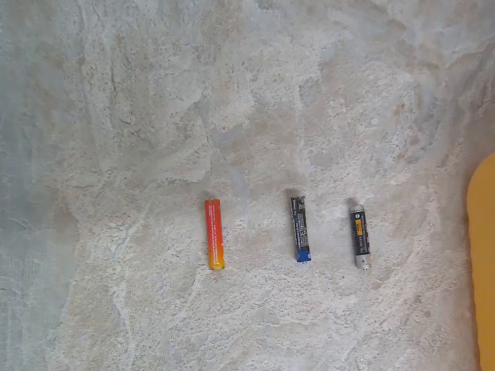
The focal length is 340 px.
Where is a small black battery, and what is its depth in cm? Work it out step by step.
Position in the image: (358, 217)
Endpoints: (356, 206), (364, 269)
Size in the image = sqrt((364 - 356)**2 + (269 - 206)**2) = 64 px
Real size ~ 4.2 cm
Distance from the camera = focal length * real size / size in the image = 340 * 4.2 / 64 = 22.3 cm
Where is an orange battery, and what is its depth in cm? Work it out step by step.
Position in the image: (213, 205)
Endpoints: (212, 199), (217, 268)
Size in the image = sqrt((217 - 212)**2 + (268 - 199)**2) = 69 px
Real size ~ 4.1 cm
Distance from the camera = focal length * real size / size in the image = 340 * 4.1 / 69 = 20.2 cm
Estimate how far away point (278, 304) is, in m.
0.231
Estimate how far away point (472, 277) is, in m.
0.260
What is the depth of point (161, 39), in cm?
22.5
